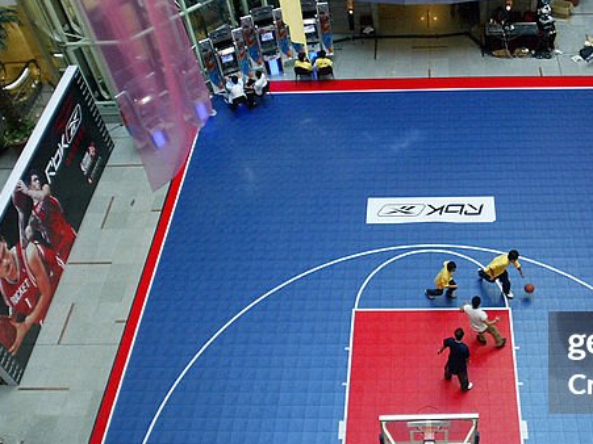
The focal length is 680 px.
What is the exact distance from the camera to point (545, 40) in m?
18.9

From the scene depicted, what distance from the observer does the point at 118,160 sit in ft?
60.8

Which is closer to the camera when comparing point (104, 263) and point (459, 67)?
point (104, 263)

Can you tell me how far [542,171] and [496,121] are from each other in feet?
7.14

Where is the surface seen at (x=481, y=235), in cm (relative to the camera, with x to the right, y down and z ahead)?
(420, 31, 1494)

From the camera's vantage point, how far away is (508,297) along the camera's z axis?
45.4 feet

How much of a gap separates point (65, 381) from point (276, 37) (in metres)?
11.0

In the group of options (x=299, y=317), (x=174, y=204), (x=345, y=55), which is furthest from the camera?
(x=345, y=55)

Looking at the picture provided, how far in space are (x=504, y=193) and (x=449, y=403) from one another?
5577mm

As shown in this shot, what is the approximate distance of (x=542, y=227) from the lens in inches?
584

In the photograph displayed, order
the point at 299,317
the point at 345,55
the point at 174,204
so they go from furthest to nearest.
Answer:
the point at 345,55 > the point at 174,204 > the point at 299,317

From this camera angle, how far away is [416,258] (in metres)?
14.9

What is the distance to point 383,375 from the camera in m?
13.2

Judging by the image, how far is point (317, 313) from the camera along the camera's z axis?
1444cm

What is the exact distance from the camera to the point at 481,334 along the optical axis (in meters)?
13.1

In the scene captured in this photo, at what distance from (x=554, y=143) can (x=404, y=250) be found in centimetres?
513

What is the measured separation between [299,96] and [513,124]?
19.9 ft

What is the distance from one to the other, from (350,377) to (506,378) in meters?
3.02

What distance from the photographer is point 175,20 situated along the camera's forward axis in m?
16.7

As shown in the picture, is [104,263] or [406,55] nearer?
[104,263]

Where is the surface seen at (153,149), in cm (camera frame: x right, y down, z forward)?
(-324, -173, 1690)

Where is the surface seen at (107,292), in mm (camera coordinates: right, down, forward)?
(-3949, 1503, 15768)

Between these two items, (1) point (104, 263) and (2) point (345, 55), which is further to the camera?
(2) point (345, 55)
